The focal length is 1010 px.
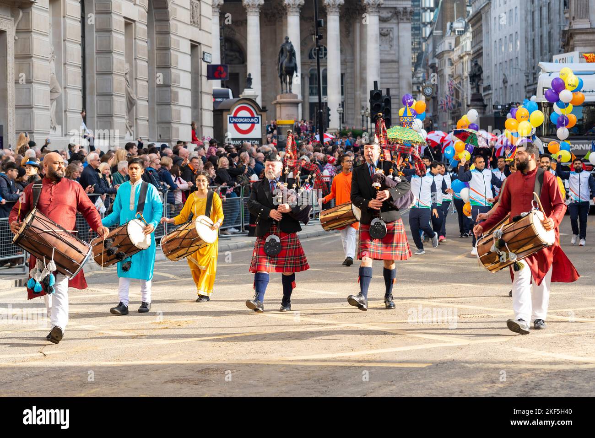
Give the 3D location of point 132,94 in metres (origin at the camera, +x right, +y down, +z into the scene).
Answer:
(-4.61, -3.48, 28.28)

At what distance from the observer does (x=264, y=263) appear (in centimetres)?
1149

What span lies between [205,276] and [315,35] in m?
28.6

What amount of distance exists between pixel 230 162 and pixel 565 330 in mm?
15670

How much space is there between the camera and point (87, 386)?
7641 millimetres

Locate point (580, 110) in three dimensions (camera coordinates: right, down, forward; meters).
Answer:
(8.39, -3.22, 30.12)

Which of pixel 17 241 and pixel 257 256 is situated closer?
pixel 17 241

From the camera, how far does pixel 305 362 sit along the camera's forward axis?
8.51m

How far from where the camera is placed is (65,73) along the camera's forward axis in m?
24.2

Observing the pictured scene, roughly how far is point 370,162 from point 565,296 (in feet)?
9.96

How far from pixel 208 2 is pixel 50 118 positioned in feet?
43.4

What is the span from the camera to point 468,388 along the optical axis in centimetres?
736

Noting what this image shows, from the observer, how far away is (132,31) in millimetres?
28328

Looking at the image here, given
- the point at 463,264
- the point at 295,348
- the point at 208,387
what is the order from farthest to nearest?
the point at 463,264 > the point at 295,348 > the point at 208,387

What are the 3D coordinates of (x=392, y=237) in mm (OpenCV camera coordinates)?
(1070, 212, 11484)

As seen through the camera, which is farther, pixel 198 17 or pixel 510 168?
pixel 198 17

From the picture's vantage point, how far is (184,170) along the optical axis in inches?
819

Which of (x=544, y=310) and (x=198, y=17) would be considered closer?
(x=544, y=310)

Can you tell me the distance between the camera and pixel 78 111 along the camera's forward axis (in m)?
24.7

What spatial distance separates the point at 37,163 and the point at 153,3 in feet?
54.3

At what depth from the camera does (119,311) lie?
11.6 meters

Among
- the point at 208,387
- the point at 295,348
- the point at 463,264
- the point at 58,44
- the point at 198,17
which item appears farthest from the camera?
the point at 198,17
